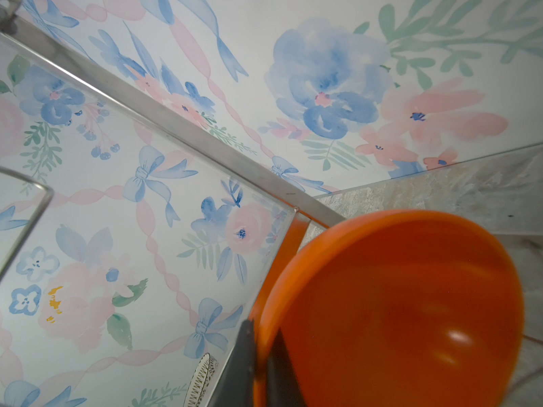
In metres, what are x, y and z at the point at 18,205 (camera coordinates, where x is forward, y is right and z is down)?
(0.480, -0.569, 0.003)

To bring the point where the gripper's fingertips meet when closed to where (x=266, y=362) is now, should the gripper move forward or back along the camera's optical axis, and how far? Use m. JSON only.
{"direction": "back", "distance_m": 0.023}

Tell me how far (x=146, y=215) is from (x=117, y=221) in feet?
0.218

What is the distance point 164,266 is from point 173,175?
0.223m

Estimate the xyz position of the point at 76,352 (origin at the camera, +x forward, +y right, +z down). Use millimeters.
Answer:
(494, -445, 319)

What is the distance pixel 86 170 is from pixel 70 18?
0.296 m

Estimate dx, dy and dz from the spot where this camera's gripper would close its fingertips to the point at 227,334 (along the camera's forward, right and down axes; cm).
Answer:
(51.7, -11.4, 28.1)

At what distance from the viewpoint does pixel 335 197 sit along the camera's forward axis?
1.421ft

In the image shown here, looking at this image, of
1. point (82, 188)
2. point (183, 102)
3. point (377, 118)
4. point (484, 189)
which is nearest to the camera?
point (484, 189)

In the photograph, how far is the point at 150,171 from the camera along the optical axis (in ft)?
1.910

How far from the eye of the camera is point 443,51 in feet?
0.585

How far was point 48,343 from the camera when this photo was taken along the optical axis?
478 millimetres

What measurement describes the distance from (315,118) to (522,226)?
0.727ft

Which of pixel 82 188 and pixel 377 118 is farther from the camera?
pixel 82 188

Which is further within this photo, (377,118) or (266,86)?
(266,86)

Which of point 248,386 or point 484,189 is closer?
point 248,386

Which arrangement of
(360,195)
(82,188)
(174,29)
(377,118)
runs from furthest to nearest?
(82,188), (360,195), (174,29), (377,118)

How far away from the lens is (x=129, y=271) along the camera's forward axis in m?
0.544

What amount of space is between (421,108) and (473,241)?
0.573ft

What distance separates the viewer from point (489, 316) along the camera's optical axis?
0.113 m

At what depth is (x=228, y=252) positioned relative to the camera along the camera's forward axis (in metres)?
0.631

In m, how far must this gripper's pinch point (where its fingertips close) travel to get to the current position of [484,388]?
0.113

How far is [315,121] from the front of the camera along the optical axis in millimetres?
317

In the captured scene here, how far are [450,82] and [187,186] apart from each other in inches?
22.14

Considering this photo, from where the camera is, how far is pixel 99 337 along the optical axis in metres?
0.511

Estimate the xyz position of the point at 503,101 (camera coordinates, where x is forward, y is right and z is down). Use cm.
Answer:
(18.9, 18.0, -7.4)

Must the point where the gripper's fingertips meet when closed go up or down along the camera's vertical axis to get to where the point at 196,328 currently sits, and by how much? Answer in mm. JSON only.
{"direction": "down", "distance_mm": 256}
